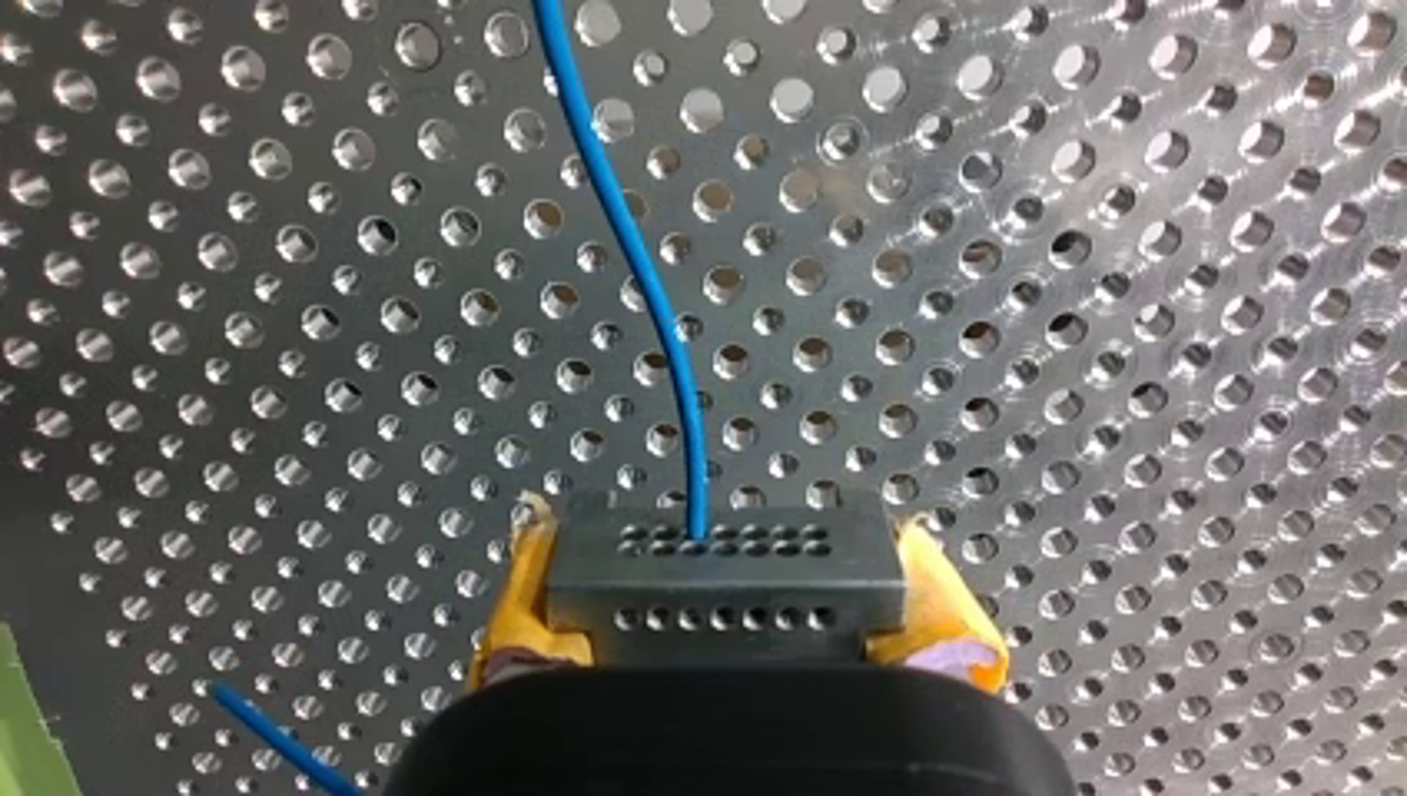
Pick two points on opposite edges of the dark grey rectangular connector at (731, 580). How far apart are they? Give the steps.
Actual size ≈ 4.2 cm
Opposite edges: (549, 580), (900, 580)
Size in pixels = 900 - 549 = 351 px
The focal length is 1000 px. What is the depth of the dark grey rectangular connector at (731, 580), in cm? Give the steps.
Depth = focal length · actual size / size in pixels = 1000 · 4.2 / 351 = 12.0 cm
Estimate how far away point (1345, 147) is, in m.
0.219
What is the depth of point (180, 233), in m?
0.239
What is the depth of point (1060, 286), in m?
0.235
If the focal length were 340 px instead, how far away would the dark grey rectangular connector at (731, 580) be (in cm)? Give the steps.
Depth = focal length · actual size / size in pixels = 340 · 4.2 / 351 = 4.1 cm
